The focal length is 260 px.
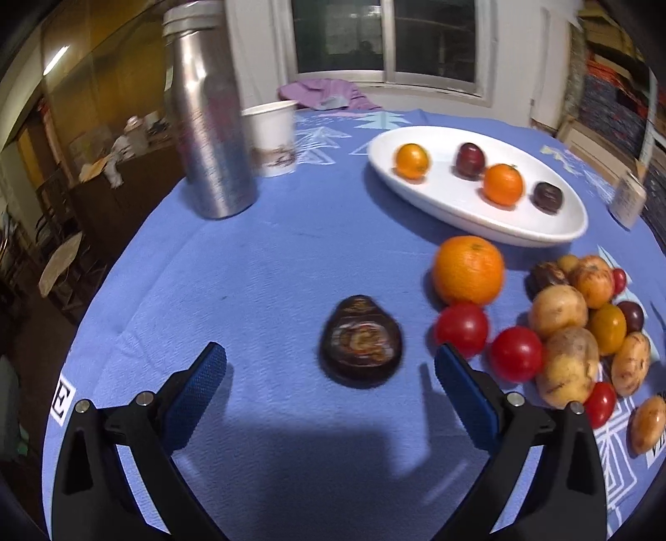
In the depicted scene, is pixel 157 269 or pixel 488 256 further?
pixel 157 269

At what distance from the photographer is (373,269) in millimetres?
174

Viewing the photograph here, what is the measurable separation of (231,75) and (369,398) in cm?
25.9

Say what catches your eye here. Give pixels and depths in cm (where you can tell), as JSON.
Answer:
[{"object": "dark flat fruit", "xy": [361, 341], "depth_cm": 10.7}, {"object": "paper cup", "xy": [273, 140], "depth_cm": 25.0}, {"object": "white oval dish", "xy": [554, 231]}, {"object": "steel bottle", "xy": [208, 112], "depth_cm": 16.1}]

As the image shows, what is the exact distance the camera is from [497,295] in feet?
0.416

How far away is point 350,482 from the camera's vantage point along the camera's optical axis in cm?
8.6

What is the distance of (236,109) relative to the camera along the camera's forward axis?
179mm

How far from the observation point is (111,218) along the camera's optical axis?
995mm

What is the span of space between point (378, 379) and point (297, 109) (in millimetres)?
1167

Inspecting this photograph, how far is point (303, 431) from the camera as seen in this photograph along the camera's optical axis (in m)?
0.105

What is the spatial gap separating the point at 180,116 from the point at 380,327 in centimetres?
21.5

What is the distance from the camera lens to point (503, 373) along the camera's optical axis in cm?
10.2

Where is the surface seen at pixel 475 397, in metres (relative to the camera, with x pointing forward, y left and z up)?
(0.069, -0.050, -0.042)

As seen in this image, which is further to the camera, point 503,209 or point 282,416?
point 503,209

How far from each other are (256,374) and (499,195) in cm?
24.9

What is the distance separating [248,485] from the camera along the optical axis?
0.279 ft

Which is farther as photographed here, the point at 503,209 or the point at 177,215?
the point at 177,215

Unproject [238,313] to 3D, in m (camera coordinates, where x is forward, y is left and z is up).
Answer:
(0.154, 0.057, -0.025)
